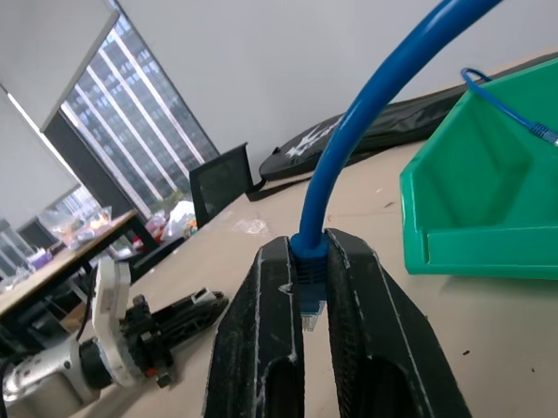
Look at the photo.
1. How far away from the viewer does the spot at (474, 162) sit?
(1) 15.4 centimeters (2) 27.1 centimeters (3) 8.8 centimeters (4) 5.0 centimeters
2
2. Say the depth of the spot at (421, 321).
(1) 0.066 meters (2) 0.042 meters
1
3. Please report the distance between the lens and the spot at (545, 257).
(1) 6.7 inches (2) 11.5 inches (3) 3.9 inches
1
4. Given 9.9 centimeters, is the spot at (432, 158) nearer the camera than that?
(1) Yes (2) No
2
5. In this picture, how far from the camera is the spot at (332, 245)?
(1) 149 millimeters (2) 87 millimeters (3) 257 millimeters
2
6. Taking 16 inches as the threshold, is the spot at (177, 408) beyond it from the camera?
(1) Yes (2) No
2
